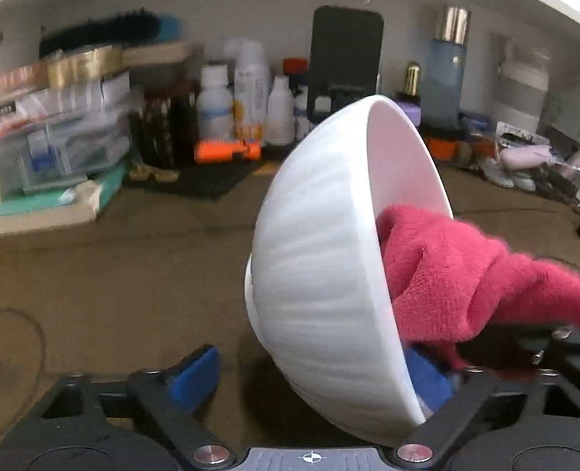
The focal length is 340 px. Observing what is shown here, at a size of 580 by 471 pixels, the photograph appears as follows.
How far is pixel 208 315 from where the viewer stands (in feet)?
0.584

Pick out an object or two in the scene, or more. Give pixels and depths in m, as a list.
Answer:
- black stand [346,66]: 0.284 m
- red cloth [458,277]: 0.109 m
- brown tabletop [112,263]: 0.210 m
- white ribbed bowl [319,263]: 0.075 m

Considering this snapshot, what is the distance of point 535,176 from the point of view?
322 mm

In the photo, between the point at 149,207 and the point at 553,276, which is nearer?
the point at 553,276

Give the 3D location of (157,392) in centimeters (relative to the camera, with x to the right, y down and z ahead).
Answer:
(-3.6, 4.1, 8.0)

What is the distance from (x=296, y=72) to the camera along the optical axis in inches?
15.16

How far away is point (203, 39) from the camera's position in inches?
14.58

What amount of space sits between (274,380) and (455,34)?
438 millimetres

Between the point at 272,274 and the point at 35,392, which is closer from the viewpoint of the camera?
the point at 272,274

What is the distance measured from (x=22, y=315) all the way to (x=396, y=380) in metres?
0.219

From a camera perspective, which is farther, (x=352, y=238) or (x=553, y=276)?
(x=553, y=276)

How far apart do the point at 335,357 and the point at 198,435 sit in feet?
0.119

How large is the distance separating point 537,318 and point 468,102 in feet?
1.430

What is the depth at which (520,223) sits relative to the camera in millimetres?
272

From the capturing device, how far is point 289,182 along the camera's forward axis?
8.9 centimetres

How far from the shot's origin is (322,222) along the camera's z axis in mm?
76

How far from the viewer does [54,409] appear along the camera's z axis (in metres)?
0.069

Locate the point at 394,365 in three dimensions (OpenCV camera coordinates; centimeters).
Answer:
(2.2, 2.8, 6.7)
